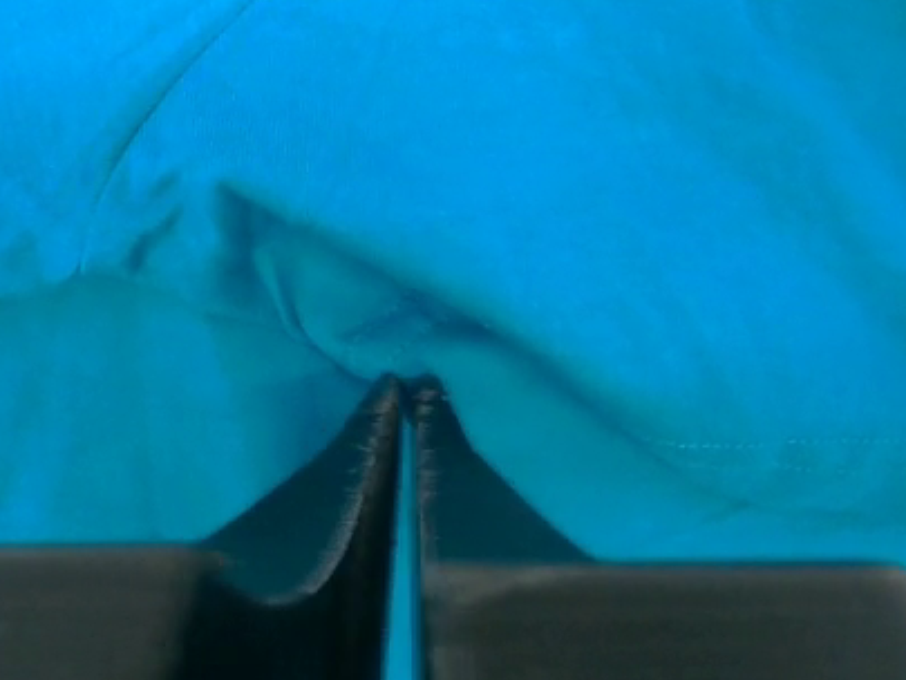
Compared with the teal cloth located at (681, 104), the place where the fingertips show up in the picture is lower.
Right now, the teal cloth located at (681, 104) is 0.077 m from the gripper tips.
